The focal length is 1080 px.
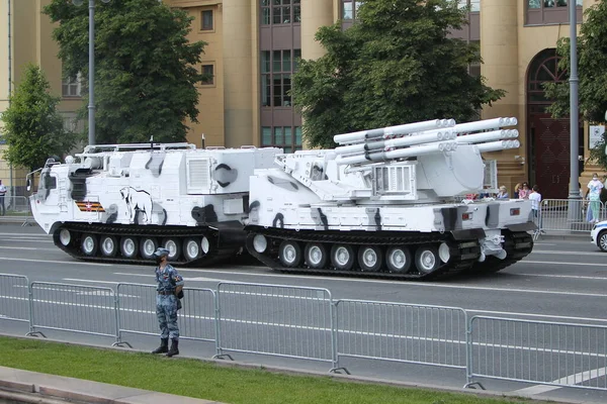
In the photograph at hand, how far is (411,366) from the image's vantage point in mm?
12758

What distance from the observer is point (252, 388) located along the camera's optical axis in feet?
35.7

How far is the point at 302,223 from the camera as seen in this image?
23.4m

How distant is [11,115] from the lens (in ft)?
153

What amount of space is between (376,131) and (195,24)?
1405 inches

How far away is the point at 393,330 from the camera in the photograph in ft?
40.6

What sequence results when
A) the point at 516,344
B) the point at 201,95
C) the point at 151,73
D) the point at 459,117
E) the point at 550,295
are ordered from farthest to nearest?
1. the point at 201,95
2. the point at 151,73
3. the point at 459,117
4. the point at 550,295
5. the point at 516,344

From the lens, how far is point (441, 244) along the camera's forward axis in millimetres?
21219

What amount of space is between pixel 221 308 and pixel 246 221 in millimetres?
11134

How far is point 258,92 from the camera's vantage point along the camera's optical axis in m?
52.8

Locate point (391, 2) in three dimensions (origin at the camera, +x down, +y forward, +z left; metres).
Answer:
(-6.76, 36.38, -2.96)

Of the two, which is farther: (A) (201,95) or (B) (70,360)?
(A) (201,95)

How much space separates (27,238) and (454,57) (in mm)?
15729

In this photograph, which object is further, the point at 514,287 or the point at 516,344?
the point at 514,287

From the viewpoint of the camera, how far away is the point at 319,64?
39.1 m

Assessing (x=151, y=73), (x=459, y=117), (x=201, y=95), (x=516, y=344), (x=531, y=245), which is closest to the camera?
(x=516, y=344)

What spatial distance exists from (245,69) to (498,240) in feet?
105

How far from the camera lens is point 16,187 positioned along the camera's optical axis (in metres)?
53.9

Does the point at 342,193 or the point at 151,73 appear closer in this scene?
the point at 342,193

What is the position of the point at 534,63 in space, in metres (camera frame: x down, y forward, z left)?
(-5.58, 43.12, -9.27)

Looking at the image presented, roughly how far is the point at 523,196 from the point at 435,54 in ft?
20.3

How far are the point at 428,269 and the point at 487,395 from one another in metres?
10.9

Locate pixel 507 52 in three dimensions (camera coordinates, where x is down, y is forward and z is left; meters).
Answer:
(-5.94, 42.50, -8.06)
